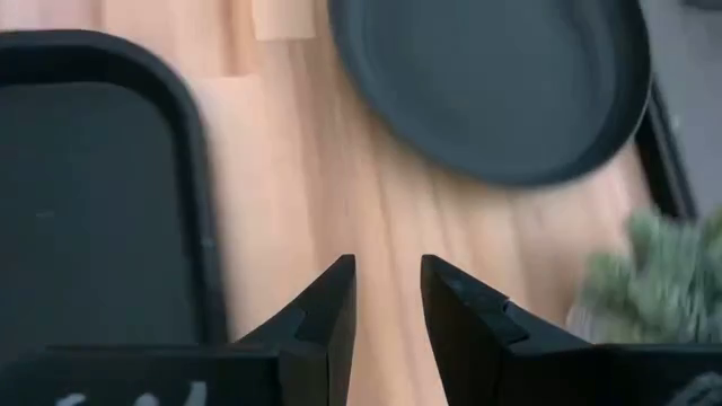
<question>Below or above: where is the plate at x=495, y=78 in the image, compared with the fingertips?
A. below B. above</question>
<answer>B</answer>
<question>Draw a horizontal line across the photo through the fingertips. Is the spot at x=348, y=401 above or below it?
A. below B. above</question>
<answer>A</answer>
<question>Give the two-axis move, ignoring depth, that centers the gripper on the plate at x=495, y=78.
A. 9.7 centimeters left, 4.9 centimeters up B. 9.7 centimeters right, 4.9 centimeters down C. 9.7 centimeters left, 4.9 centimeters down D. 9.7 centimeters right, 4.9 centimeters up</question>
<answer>D</answer>
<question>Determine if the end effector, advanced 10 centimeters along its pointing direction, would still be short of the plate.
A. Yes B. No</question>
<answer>A</answer>
